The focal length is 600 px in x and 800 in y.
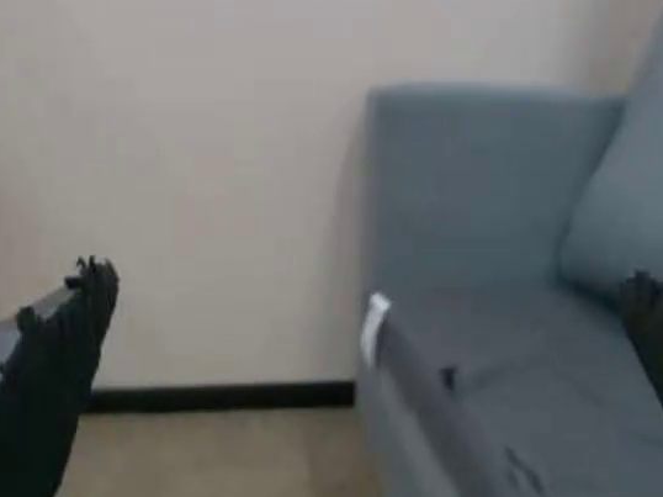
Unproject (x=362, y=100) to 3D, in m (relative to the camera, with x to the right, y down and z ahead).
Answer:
(0.069, -0.244, 1.343)

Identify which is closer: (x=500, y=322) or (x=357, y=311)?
(x=500, y=322)

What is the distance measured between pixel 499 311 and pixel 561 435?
38.5 centimetres

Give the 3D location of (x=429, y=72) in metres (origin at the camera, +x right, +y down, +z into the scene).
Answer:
(0.217, -0.293, 1.357)

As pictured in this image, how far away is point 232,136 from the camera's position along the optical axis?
51.49 inches

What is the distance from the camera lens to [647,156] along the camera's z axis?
105.2cm

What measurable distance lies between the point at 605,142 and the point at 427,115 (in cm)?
37.0

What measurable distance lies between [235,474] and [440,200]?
1.915 ft

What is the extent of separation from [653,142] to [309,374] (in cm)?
79.1

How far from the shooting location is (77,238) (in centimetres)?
128.1

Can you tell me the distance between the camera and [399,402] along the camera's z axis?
0.91 m

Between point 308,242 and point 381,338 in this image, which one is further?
point 308,242

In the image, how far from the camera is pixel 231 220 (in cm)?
133.0

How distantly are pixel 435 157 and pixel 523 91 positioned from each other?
20.5 centimetres

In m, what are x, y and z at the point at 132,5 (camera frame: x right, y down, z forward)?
(-0.410, -0.374, 1.240)

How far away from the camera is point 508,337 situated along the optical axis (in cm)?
90.7

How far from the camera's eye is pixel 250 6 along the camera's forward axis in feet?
4.20

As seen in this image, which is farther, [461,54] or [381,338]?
[461,54]

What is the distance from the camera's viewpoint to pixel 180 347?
4.418 feet

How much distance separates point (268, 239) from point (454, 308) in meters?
0.49

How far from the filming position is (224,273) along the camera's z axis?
134.3 cm
